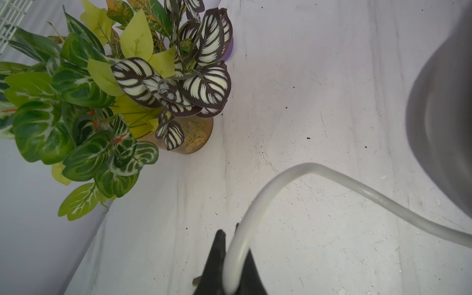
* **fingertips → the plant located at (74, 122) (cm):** 19
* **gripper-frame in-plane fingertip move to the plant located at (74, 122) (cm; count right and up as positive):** -16, 3
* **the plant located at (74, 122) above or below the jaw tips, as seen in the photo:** above
